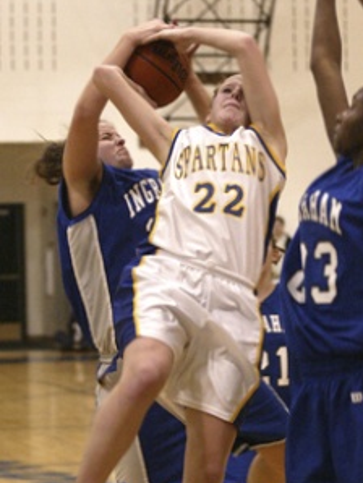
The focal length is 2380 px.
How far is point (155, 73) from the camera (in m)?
7.509
